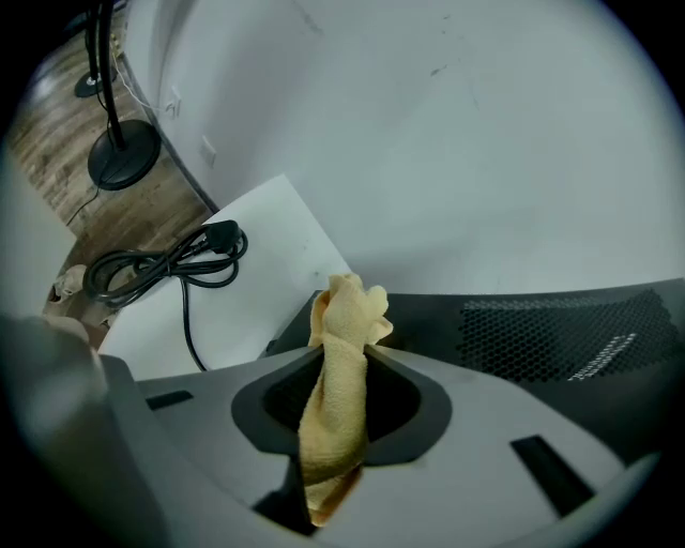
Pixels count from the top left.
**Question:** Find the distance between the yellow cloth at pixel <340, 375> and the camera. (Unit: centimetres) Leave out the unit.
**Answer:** 8.7

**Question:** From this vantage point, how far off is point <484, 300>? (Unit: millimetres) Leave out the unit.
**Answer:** 94

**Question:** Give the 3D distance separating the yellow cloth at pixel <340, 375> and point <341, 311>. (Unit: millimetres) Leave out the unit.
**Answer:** 40

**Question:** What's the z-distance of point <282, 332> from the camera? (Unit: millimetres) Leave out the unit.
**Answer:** 218

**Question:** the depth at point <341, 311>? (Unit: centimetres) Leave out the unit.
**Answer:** 10.5

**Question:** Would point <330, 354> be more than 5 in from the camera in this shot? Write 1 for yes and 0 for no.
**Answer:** 0

